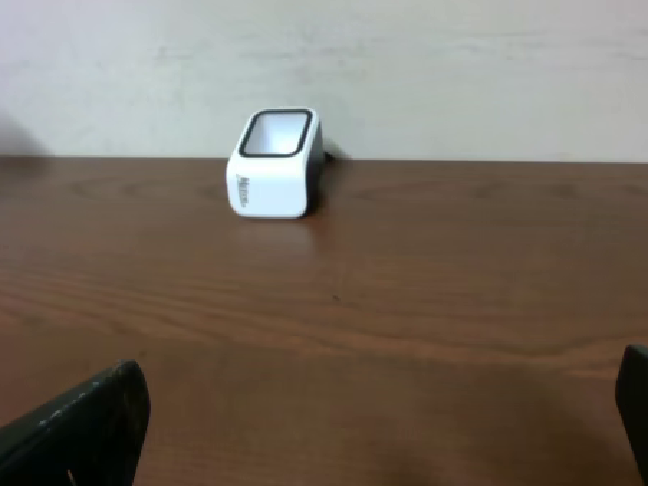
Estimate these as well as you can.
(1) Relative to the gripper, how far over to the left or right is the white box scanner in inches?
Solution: 3.9 in to the left
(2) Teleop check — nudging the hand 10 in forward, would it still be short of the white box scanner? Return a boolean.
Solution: True
